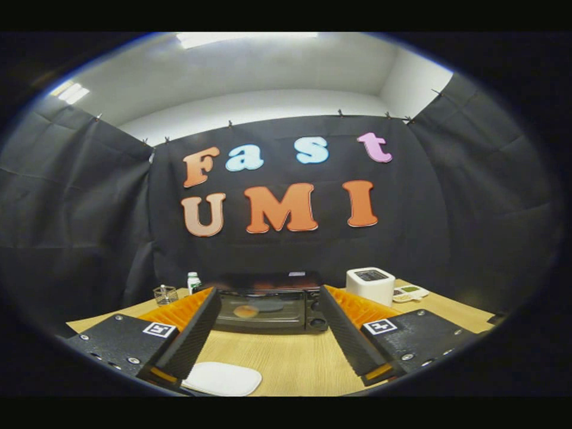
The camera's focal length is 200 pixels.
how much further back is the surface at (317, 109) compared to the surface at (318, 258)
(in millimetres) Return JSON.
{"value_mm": 641}
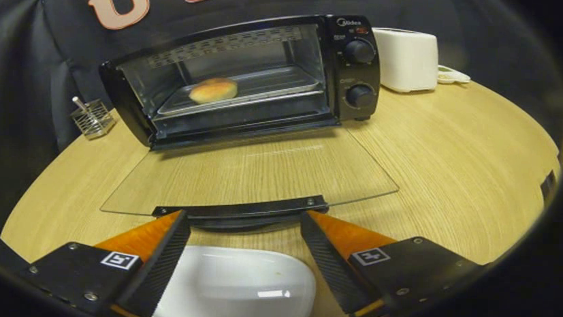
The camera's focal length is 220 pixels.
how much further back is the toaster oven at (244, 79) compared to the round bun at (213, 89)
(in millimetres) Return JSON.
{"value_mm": 72}
